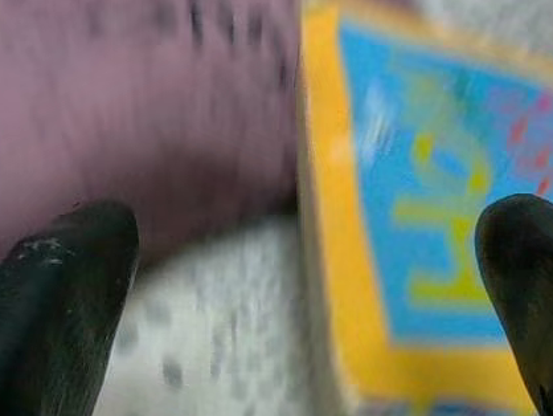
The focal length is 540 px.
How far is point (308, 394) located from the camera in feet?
0.50

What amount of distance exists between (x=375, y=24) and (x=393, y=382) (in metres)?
0.15

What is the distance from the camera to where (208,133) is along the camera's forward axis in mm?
147

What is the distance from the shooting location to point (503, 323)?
94 mm

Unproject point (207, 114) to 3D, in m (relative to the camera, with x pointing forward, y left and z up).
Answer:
(0.148, 0.019, 0.026)

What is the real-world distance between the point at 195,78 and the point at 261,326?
7.5cm

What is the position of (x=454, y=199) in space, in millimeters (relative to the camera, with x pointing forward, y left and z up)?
(173, -57, 3)

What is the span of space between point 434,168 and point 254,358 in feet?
0.28

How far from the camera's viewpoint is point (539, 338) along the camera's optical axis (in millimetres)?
81

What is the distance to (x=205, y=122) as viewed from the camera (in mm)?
147

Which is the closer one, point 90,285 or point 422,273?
point 90,285

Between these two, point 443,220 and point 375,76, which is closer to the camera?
point 443,220

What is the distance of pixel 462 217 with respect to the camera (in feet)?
0.55

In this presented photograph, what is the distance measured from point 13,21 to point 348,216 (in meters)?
0.11

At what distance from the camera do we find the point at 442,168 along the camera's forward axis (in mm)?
180

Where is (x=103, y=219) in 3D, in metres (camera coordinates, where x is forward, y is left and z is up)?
(0.093, 0.030, -0.002)

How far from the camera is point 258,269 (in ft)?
0.57

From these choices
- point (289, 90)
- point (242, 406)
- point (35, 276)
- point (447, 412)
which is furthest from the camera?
point (289, 90)

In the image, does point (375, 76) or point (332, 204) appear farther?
point (375, 76)

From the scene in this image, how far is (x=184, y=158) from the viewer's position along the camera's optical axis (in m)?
0.14

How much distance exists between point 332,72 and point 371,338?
0.10 metres

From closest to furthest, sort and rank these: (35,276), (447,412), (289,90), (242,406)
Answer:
(35,276), (447,412), (242,406), (289,90)

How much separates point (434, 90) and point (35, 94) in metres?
0.14
